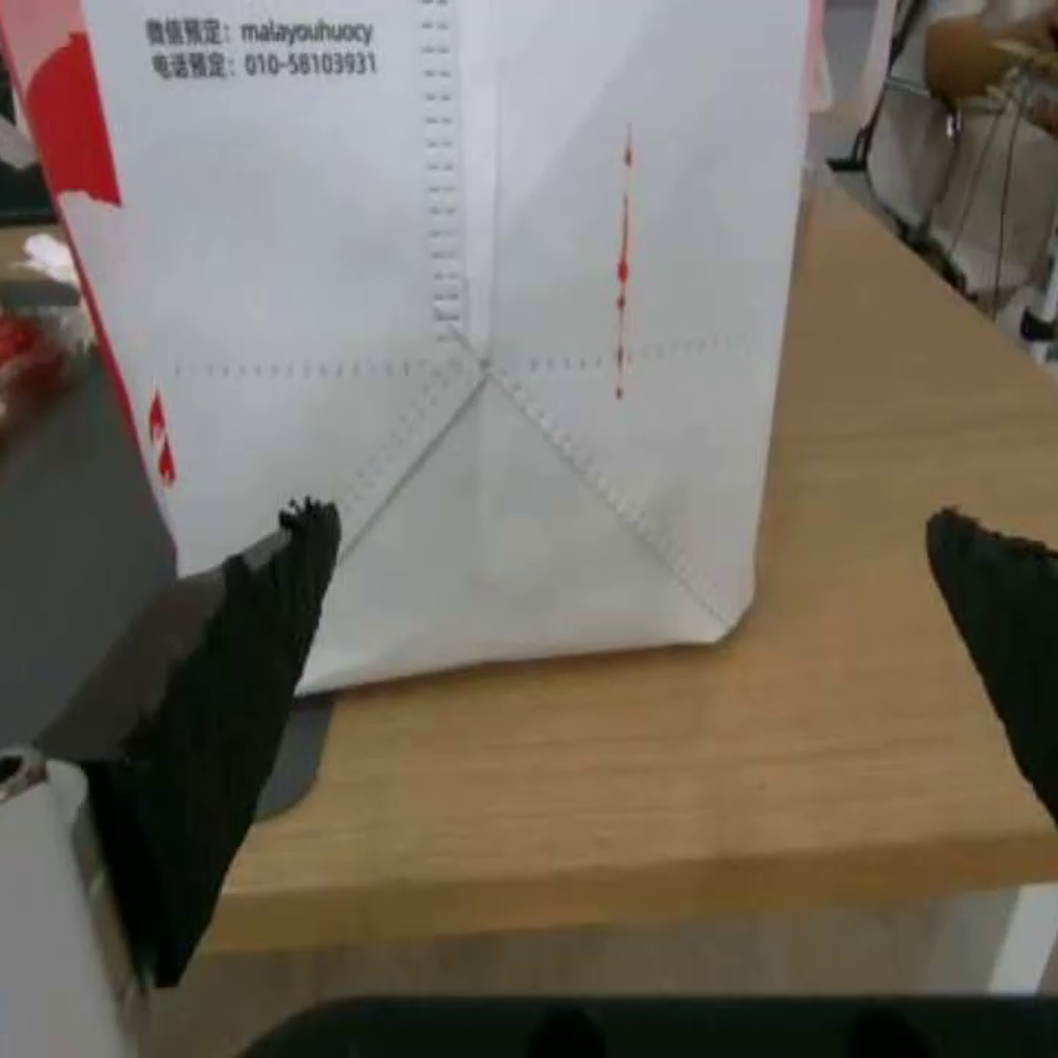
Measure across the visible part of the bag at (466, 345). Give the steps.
Actual size ≈ 21.3 cm
Edges: (108, 345), (779, 345)
Apparent size = 779 - 108 = 671 px
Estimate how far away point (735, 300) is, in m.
0.227
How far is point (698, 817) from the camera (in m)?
0.235
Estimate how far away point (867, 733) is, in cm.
25.7
